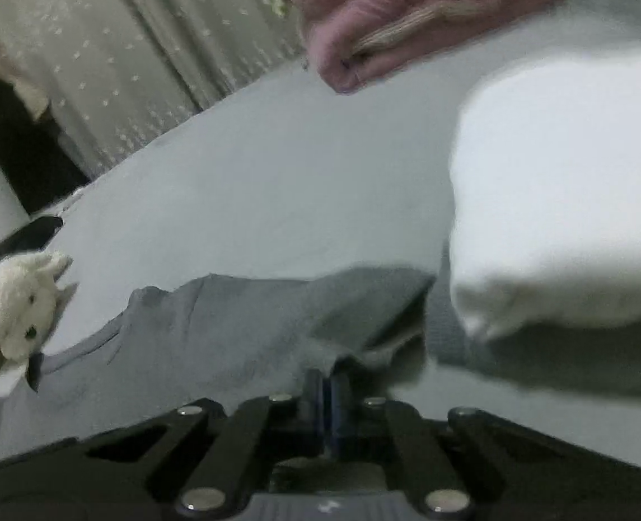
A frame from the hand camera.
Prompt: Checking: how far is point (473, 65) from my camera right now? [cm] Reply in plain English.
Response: The depth at point (473, 65) is 46.5 cm.

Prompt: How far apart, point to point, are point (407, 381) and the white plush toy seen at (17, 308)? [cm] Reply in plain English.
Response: Point (407, 381) and the white plush toy seen at (17, 308) are 51.1 cm apart.

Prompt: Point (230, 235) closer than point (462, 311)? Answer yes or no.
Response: No

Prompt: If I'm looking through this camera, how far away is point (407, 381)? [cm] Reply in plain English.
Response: From the look of it, point (407, 381) is 17.5 cm from the camera.

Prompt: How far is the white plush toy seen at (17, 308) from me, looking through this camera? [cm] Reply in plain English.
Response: Measured from the camera, the white plush toy seen at (17, 308) is 43.9 cm away.

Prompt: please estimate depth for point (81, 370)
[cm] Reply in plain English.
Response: Point (81, 370) appears at a camera distance of 34.4 cm.

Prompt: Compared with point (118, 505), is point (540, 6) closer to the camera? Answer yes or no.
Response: No

